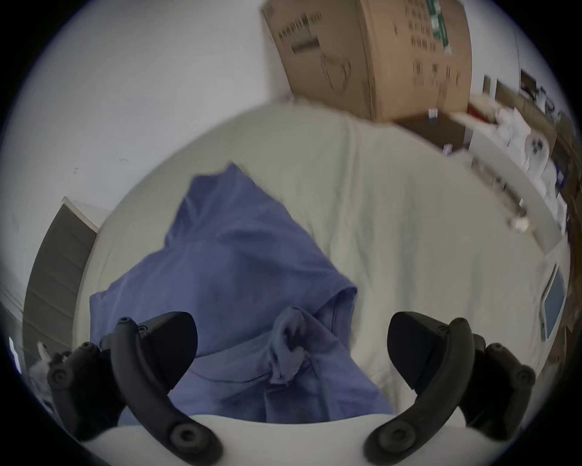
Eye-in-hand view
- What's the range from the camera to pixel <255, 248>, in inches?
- 8.1 in
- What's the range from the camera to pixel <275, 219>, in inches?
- 8.5 in
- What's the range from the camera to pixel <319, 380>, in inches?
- 4.7 in
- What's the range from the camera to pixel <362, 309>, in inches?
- 5.7 in
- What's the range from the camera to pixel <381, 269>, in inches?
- 6.3 in
